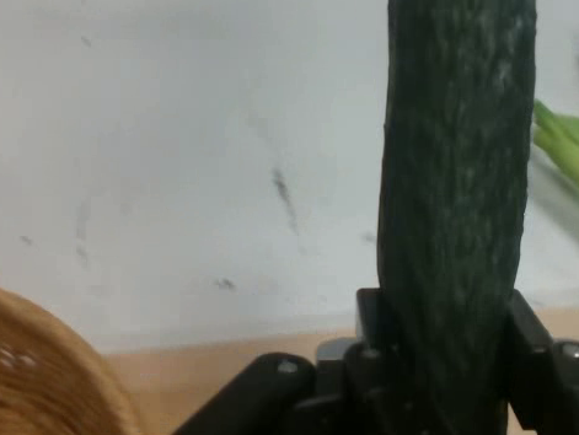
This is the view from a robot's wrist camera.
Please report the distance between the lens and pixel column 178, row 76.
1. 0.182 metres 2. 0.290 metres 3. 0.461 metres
3.
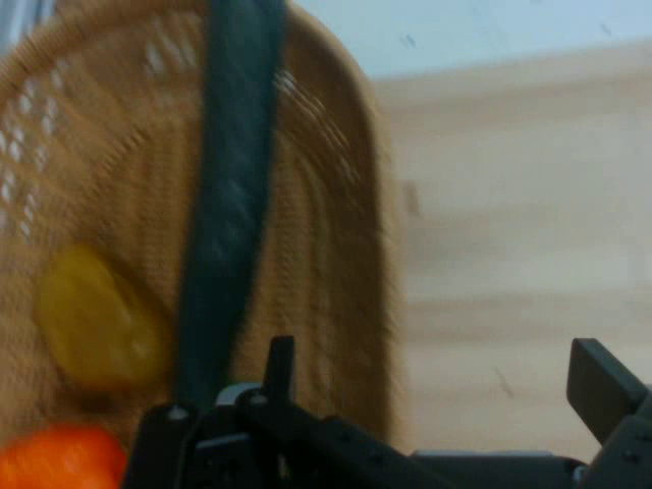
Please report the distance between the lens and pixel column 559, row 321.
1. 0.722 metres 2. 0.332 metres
2.
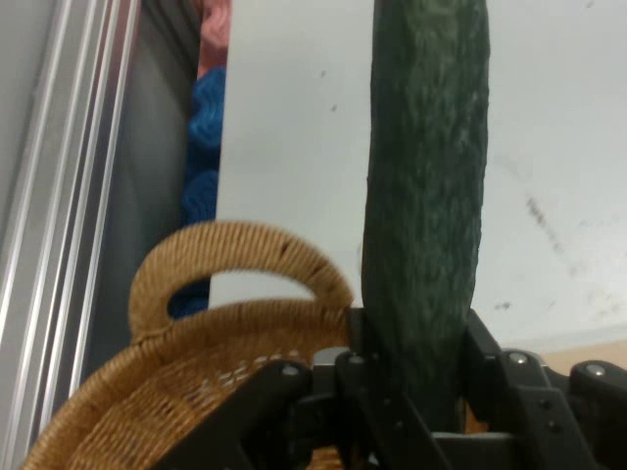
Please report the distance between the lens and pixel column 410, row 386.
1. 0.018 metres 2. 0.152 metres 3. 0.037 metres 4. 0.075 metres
2.
